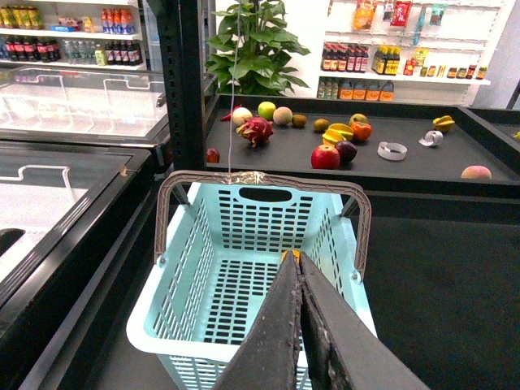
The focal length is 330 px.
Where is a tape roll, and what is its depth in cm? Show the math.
Position in the image: (394, 152)
Edges: (378, 150), (405, 152)
Size in pixels = √((405 − 378)² + (152 − 150)²) = 27 px
True size ≈ 10.3 cm
Distance = focal length × true size / size in pixels = 330 × 10.3 / 27 = 125.9 cm
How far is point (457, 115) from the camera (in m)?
1.58
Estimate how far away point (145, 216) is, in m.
0.76
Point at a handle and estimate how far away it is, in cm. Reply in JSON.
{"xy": [179, 178], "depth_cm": 44.5}
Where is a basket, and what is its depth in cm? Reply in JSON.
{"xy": [221, 248], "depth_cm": 74.7}
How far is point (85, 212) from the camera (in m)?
0.62
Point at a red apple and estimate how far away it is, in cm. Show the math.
Position in the image: (326, 154)
Edges: (311, 157), (340, 157)
Size in pixels = 340 − 311 = 29 px
True size ≈ 9.6 cm
Distance = focal length × true size / size in pixels = 330 × 9.6 / 29 = 109.2 cm
